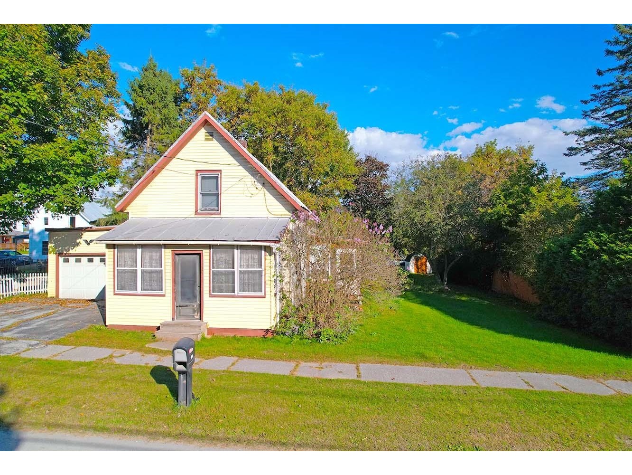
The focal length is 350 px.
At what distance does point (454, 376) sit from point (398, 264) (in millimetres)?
8367

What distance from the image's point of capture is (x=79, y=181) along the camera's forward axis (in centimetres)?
1558

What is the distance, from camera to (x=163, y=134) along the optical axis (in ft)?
95.4

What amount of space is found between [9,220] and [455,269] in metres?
29.4

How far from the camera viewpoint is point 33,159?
13.9 meters

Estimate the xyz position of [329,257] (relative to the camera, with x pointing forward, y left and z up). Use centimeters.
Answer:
(1069, -40, -61)

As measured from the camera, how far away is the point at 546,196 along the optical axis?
1783 centimetres

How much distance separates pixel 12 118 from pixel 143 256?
834cm

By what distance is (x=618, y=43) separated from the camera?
21.7 metres

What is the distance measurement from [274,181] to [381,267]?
4791 millimetres

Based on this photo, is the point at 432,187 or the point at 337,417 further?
the point at 432,187

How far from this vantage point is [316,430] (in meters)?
5.21

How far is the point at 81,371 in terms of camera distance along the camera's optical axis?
25.3ft

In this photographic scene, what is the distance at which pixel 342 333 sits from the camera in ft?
34.3

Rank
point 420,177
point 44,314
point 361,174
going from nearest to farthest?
point 44,314
point 420,177
point 361,174

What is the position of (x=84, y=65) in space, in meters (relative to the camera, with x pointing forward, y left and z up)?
(17.05, 11.24, 8.36)

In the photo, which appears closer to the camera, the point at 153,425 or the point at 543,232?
the point at 153,425

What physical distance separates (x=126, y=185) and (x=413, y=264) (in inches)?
1151

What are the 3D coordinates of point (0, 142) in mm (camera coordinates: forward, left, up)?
(13539, 12171, 3654)

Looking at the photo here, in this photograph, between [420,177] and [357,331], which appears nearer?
[357,331]

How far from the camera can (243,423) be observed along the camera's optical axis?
17.7 feet

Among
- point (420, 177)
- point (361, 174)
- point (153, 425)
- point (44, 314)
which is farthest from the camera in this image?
point (361, 174)

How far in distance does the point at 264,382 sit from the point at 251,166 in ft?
25.7
